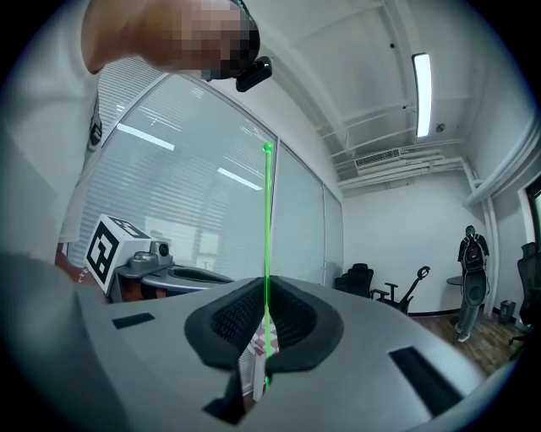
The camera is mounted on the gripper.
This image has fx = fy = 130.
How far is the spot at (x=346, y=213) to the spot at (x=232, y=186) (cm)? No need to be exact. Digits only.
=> 279
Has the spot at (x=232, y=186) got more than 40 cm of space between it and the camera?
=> yes
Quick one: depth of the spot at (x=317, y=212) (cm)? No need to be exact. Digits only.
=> 161
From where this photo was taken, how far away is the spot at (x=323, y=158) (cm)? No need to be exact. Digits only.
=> 216
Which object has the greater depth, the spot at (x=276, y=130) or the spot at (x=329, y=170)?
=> spot at (x=329, y=170)
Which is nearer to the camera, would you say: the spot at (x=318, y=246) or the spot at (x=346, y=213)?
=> spot at (x=318, y=246)
